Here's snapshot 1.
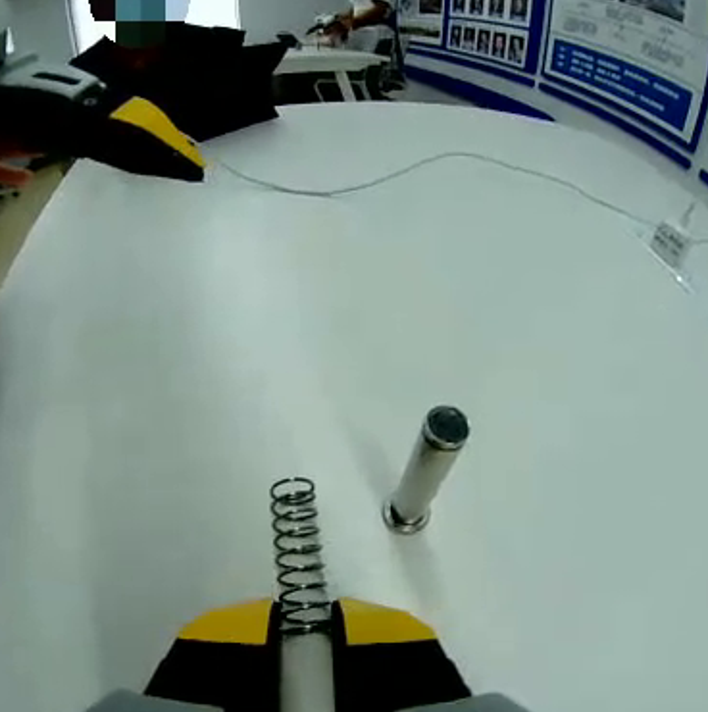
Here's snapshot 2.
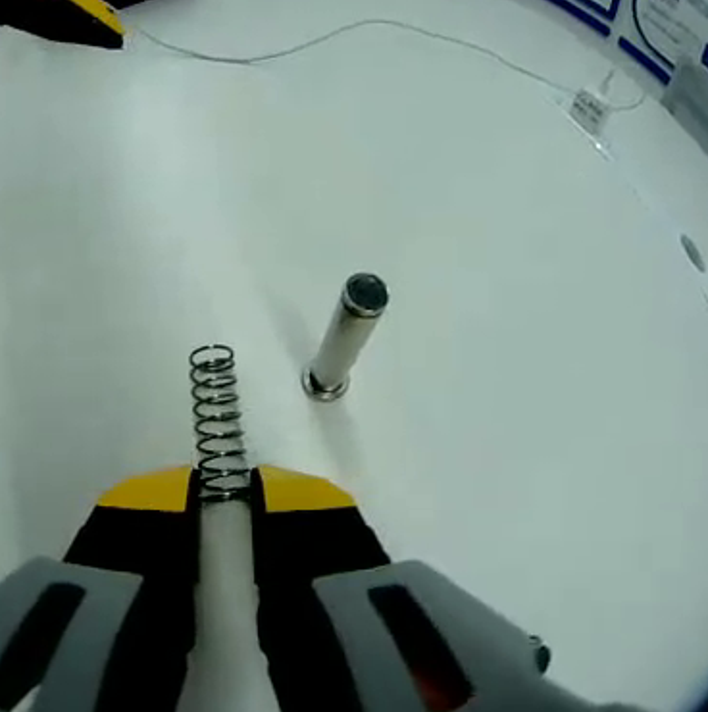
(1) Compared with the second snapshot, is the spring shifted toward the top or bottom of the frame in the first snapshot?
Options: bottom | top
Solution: bottom
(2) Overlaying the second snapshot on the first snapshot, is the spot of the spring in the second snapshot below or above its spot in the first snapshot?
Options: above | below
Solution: above
